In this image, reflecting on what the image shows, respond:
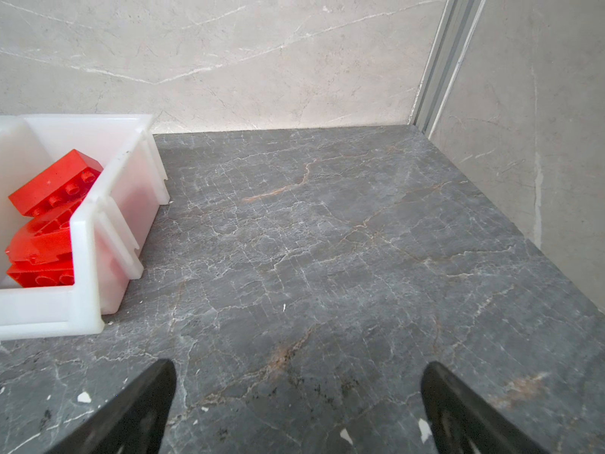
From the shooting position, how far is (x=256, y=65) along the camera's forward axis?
0.382 m

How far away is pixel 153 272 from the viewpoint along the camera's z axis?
216 mm

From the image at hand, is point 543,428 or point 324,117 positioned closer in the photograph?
point 543,428

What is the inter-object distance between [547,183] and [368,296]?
259mm

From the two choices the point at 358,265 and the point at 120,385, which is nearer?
the point at 120,385

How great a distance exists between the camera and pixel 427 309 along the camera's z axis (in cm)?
20.8

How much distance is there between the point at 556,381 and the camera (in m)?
0.176

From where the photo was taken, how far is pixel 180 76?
0.375 meters

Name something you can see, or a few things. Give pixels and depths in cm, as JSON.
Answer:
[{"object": "red legos", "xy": [54, 188], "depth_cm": 20.9}]

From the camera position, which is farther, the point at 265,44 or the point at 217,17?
the point at 265,44

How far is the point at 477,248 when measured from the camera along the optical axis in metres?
0.256

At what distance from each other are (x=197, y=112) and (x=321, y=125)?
21.0 centimetres

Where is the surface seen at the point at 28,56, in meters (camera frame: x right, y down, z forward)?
(-0.364, -0.214, 0.332)

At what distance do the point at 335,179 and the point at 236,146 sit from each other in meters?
0.154

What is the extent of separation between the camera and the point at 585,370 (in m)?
0.181

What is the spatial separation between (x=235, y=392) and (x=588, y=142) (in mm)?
387

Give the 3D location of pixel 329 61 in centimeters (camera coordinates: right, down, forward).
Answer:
(4.2, -24.2, 39.5)

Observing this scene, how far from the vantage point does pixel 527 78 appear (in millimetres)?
308
